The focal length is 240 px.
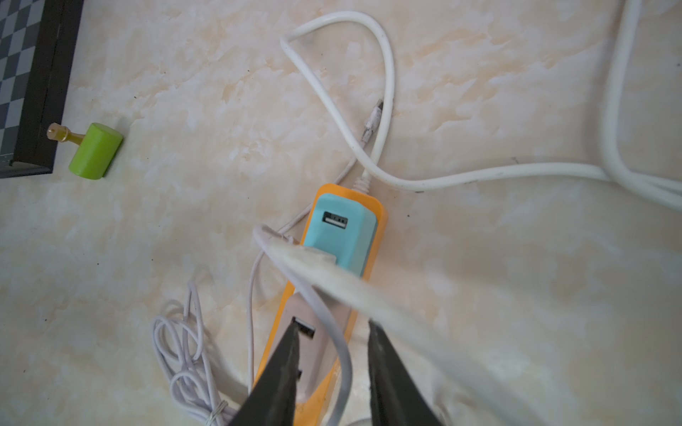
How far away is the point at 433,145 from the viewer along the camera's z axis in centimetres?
17.5

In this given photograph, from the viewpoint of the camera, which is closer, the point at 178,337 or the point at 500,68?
the point at 500,68

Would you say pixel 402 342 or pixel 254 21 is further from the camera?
pixel 254 21

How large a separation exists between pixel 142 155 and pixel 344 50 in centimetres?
25.2

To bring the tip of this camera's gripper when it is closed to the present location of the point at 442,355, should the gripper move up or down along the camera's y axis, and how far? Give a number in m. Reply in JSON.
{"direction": "down", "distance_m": 0.042}

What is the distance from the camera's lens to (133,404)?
233 mm

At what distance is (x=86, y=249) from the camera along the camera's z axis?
0.286m

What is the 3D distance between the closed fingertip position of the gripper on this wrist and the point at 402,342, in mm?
92

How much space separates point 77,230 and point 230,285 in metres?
0.243

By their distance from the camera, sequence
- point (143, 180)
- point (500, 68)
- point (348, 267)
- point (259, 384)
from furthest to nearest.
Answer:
1. point (143, 180)
2. point (500, 68)
3. point (348, 267)
4. point (259, 384)

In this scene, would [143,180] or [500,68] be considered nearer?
[500,68]

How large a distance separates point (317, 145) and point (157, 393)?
0.264 m

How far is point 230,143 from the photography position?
0.236 metres

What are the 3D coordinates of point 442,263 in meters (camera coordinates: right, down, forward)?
(0.075, 0.038, 0.164)

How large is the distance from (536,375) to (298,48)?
0.955 feet

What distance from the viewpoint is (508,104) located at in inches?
6.43

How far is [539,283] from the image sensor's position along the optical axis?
0.146 meters

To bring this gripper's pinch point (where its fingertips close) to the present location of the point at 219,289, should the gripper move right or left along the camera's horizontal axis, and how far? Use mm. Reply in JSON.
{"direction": "left", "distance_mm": 105}

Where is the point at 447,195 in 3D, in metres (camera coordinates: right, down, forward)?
(0.081, -0.006, 0.168)

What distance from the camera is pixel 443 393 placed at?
0.154 meters

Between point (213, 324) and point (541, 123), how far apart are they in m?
0.294

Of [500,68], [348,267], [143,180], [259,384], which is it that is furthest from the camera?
[143,180]

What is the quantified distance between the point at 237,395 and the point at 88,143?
0.298m

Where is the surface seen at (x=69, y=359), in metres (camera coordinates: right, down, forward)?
(-0.299, 0.165, 0.270)

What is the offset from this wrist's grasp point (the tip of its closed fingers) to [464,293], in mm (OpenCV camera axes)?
(86, 4, 62)

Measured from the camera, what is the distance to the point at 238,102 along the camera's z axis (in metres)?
0.240

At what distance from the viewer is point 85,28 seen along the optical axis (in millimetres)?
357
